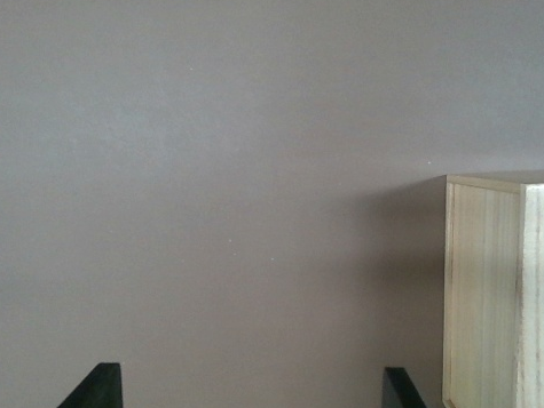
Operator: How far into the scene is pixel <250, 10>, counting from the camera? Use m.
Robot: About 0.605 m.
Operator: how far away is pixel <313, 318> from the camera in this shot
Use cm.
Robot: About 64.6 cm.
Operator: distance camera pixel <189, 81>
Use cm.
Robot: About 61.8 cm.
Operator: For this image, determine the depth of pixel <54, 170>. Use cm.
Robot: About 63.7 cm.
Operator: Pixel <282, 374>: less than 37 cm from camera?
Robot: No.
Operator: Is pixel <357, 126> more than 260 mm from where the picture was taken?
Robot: Yes.
